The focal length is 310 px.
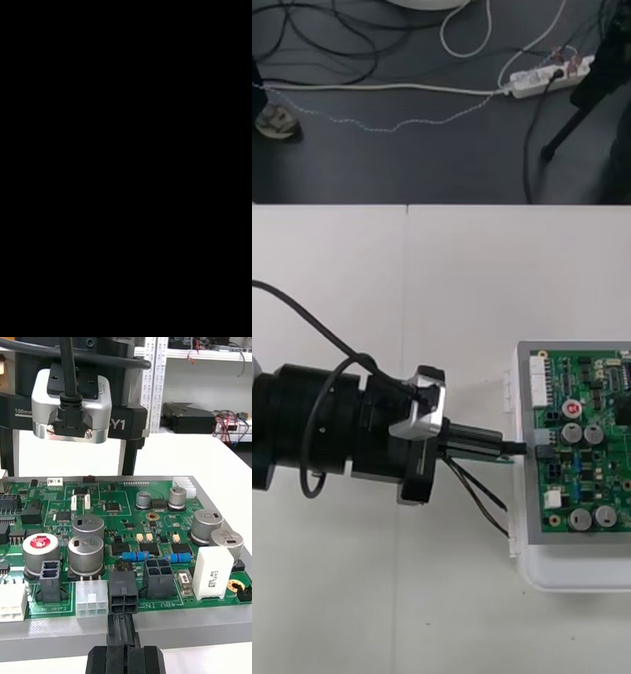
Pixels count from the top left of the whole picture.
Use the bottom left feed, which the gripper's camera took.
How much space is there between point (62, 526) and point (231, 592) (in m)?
0.111

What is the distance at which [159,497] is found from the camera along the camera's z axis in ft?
0.793

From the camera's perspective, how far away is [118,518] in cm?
21.4

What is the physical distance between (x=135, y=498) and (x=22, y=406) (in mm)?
109

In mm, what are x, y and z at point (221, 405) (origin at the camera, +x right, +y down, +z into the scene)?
(860, -898, 2776)

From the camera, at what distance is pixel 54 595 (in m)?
0.143

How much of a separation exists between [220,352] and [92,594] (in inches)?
105.21

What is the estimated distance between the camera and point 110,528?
202 millimetres

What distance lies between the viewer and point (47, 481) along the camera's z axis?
0.861 ft

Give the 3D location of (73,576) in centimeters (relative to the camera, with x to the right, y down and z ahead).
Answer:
(-2.7, 3.6, 15.7)

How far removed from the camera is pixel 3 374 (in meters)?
2.187

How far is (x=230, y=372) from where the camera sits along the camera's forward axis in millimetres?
2645

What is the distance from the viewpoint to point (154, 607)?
14.3 centimetres

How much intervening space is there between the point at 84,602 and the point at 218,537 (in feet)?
0.265

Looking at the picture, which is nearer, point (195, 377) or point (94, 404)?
point (94, 404)

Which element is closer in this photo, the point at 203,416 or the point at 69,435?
the point at 69,435
